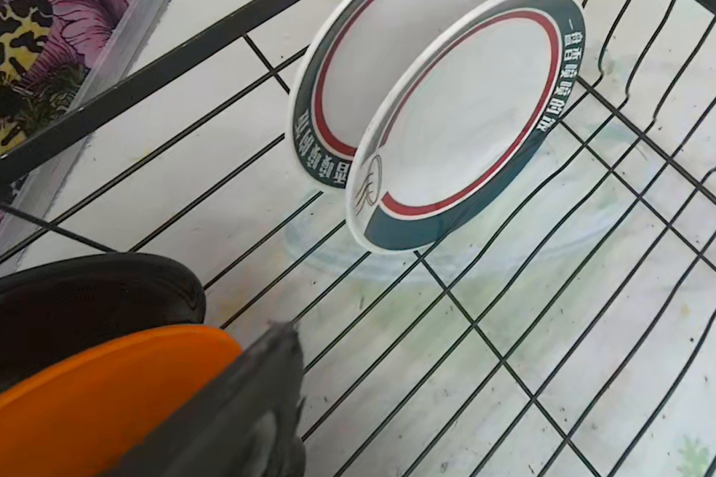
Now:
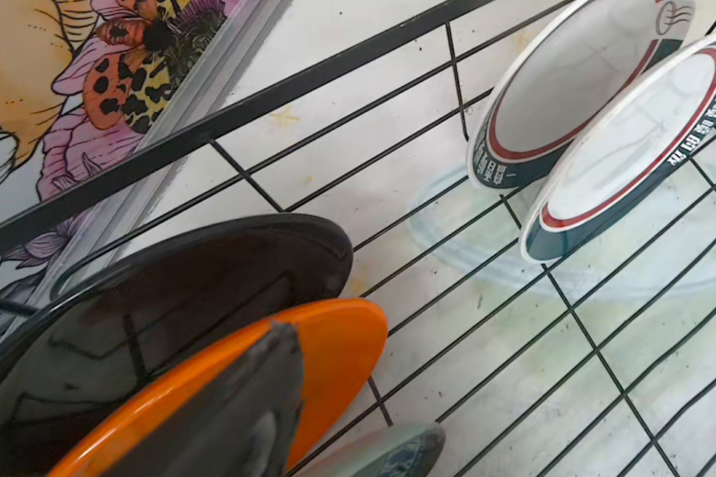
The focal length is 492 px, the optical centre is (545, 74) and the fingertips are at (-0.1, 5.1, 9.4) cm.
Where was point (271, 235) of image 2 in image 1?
[84, 280]
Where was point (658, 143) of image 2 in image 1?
[518, 112]
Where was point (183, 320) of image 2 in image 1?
[7, 377]
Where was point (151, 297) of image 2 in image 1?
out of view
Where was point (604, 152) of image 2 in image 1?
[442, 131]
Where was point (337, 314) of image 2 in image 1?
[155, 341]
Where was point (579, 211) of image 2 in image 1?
[445, 193]
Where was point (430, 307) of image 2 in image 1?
[304, 317]
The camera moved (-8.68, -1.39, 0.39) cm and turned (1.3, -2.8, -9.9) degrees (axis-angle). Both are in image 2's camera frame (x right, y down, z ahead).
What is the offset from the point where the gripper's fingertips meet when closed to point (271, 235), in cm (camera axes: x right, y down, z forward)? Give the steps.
In image 1: (84, 280)
Lens distortion: small
With the camera's turn undone = (84, 280) rotated by (-1.3, 2.8, 9.9) degrees = (96, 206)
Parallax in x = 96 - 271 = -175 px
Pixels from centre = 96 - 545 = -449 px
Depth = (focal length × move right - pixels from centre × move ahead) / parallax = (492 × (-8.68) - (-449) × 0.39) / (-175) = (-4270.56 - (-175.11)) / (-175) = -4095.45 / (-175) = 23.4 cm
Right of the camera ≈ -13.0 cm
Down from the camera ≈ 7.2 cm
From the fingertips = (right, down, depth) - fingertips = (-13.0, 7.2, 23.4) - (-0.1, 5.1, 9.4) = (-12.9, 2.1, 14.0) cm
Would closing now pinch that exact spot? no
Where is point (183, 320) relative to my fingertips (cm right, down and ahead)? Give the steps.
In image 1: (7, 377)
Lens distortion: small
With the camera's turn undone = (7, 377) rotated by (-1.3, 2.8, 9.9) degrees = (9, 284)
Parallax in x = 9 - 183 = -174 px
Pixels from centre = 9 - 545 = -536 px
Depth = (focal length × move right - pixels from centre × move ahead) / parallax = (492 × (-8.68) - (-536) × 0.39) / (-174) = (-4270.56 - (-209.04)) / (-174) = -4061.52 / (-174) = 23.3 cm
Right of the camera ≈ -17.1 cm
Down from the camera ≈ 10.9 cm
From the fingertips = (right, down, depth) - fingertips = (-17.1, 10.9, 23.3) - (-0.1, 5.1, 9.4) = (-17.0, 5.8, 13.9) cm
Would closing now pinch that exact spot? no
